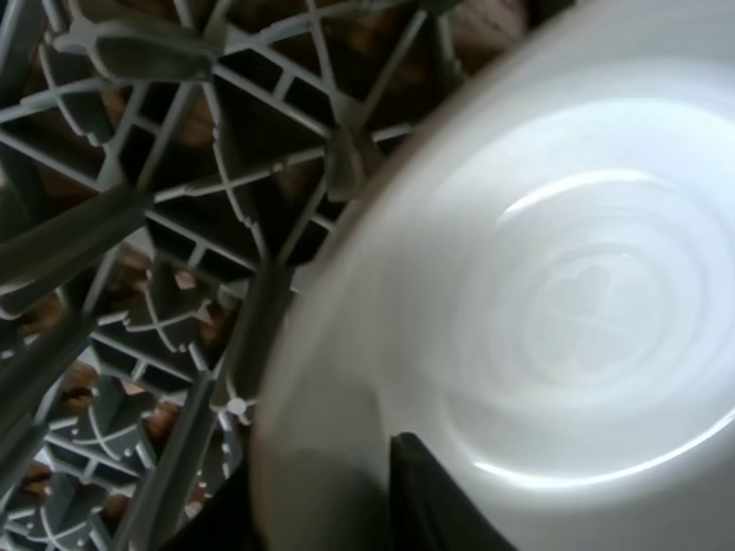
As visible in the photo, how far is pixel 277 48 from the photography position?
5.81 inches

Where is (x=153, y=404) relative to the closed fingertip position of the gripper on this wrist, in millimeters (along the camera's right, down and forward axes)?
(-77, 16, 94)

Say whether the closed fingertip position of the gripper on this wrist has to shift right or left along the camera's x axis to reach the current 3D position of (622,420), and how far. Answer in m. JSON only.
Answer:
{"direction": "right", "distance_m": 0.074}

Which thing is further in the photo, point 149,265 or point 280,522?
point 149,265

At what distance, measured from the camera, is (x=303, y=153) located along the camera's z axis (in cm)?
15.9

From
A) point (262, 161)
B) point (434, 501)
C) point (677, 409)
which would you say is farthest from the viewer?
point (262, 161)

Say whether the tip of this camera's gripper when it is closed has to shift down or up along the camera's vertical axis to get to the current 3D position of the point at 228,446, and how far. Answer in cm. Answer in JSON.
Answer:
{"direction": "down", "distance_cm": 3.4}

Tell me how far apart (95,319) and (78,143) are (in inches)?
2.40

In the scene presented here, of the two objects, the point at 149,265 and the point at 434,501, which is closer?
the point at 434,501

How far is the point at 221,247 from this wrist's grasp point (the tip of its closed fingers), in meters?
0.095

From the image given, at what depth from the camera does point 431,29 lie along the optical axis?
0.150m

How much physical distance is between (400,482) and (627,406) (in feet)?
0.285

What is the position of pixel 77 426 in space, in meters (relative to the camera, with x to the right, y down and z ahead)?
(-0.113, 0.059, 0.186)

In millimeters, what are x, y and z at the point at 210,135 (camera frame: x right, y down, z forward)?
(-50, -45, 157)

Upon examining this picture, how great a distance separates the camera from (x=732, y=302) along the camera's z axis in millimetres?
131

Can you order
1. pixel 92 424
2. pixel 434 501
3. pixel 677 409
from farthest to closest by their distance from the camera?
pixel 92 424 → pixel 677 409 → pixel 434 501

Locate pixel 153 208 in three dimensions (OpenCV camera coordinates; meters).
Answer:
(-0.071, -0.022, 0.160)

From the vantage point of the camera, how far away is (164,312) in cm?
16.5

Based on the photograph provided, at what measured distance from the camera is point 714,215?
0.402 ft

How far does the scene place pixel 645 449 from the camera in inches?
5.41

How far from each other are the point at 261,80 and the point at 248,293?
0.231 ft

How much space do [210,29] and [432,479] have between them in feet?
0.445

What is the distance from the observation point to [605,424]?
13.5 centimetres

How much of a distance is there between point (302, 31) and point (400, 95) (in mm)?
35

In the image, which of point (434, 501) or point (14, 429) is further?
point (14, 429)

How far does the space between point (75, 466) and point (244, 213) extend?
0.423 ft

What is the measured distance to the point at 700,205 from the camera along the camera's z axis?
0.121 metres
